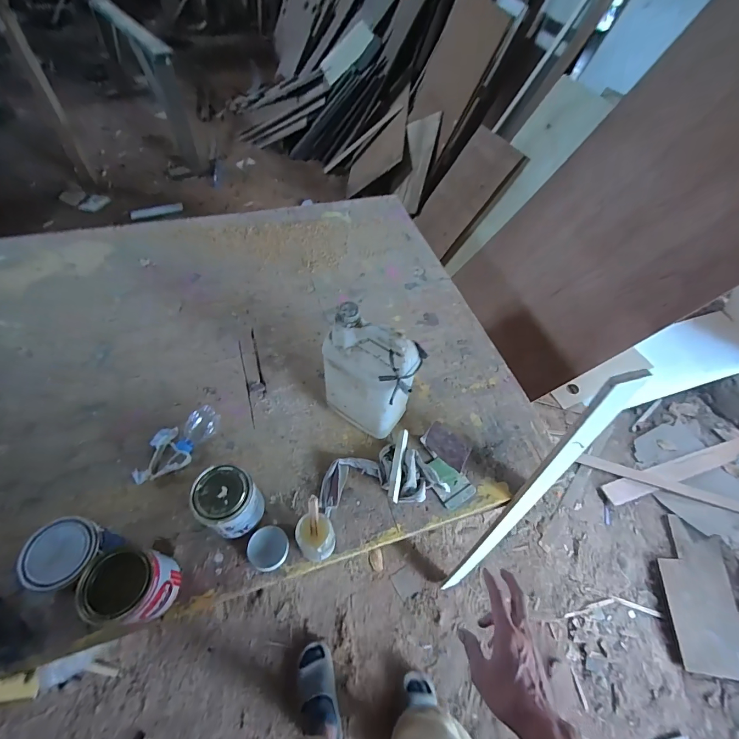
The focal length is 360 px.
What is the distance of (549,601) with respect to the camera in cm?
137.5

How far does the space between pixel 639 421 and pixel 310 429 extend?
174.5 centimetres

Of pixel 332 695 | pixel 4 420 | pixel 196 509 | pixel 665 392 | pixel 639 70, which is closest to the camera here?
pixel 196 509

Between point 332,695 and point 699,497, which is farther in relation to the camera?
point 699,497

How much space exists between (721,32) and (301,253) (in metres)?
1.49

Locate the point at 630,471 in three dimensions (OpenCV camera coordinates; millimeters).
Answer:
(1169, 460, 1621)

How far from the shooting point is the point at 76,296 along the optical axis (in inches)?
40.88

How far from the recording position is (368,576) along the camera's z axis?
1.40 metres

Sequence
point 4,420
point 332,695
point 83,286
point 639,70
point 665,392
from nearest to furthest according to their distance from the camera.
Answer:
point 4,420, point 83,286, point 332,695, point 639,70, point 665,392

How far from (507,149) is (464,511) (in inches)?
72.41

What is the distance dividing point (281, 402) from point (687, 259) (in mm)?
1404

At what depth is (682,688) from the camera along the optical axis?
1270 millimetres

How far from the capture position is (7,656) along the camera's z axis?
594mm

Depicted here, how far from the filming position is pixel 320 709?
3.814 feet

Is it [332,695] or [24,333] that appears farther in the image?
[332,695]

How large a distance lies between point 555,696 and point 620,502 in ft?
2.55

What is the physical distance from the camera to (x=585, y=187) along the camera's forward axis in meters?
1.48

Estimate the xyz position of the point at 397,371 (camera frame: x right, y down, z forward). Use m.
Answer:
(0.050, 0.003, 0.643)

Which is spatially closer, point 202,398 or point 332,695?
point 202,398

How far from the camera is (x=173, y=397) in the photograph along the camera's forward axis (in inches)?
34.86

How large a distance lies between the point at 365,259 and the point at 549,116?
126.3cm

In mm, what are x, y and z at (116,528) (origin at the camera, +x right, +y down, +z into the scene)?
(-506, 319, 723)

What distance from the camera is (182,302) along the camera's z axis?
41.72 inches
